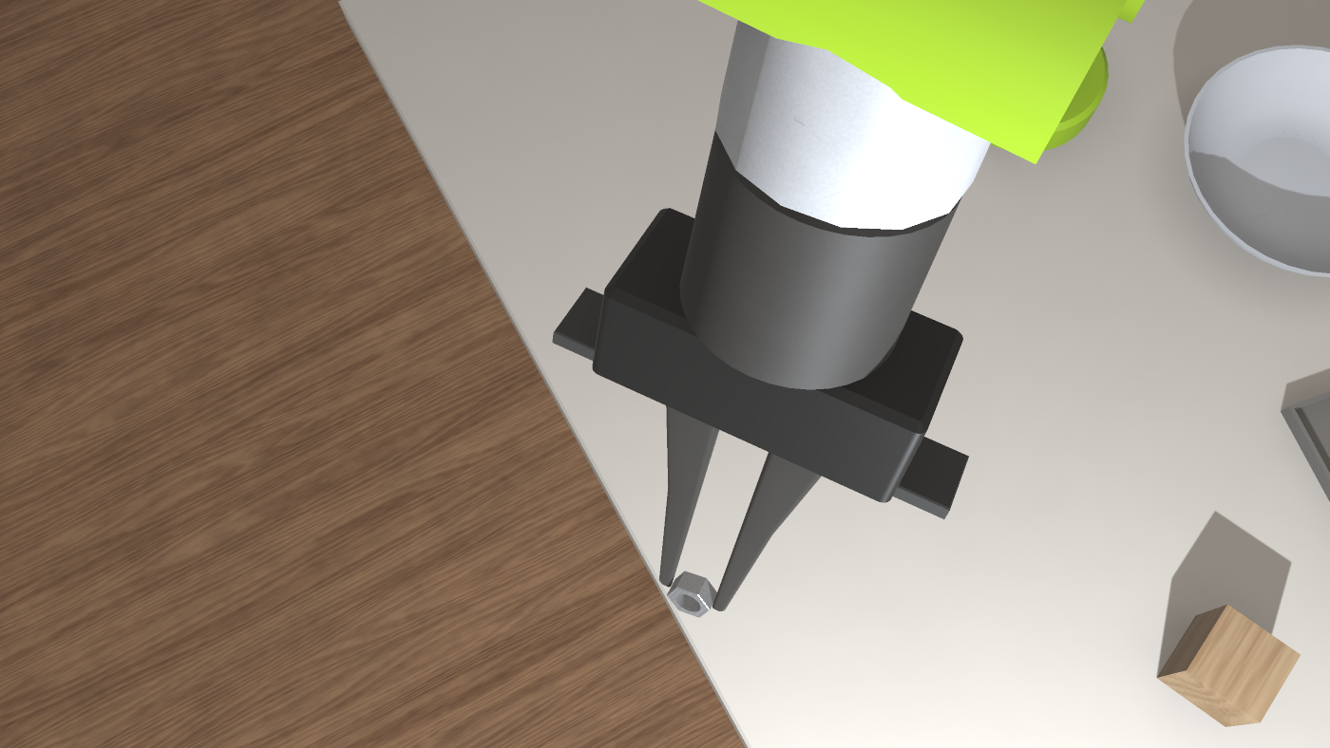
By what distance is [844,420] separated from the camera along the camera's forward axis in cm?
34.6

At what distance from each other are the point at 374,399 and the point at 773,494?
45.70 inches

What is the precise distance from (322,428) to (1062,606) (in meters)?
0.971

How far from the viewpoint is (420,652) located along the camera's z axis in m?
1.407

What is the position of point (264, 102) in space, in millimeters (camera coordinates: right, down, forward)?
(-535, -364, 1644)

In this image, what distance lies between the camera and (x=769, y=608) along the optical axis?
0.805m

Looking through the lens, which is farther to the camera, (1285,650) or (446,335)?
(446,335)

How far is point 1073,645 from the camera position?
2.608 ft

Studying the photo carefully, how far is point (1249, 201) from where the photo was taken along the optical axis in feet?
2.925

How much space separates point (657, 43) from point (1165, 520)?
0.505 meters

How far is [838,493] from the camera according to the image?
2.722ft

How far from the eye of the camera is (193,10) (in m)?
1.693

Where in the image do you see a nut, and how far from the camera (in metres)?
(692, 594), 0.477 metres

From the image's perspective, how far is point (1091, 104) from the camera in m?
0.884

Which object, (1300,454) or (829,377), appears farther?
(1300,454)

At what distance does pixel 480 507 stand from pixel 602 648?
0.728 feet

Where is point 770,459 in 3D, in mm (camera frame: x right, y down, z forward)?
(35, 28, 401)

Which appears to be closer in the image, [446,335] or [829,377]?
[829,377]
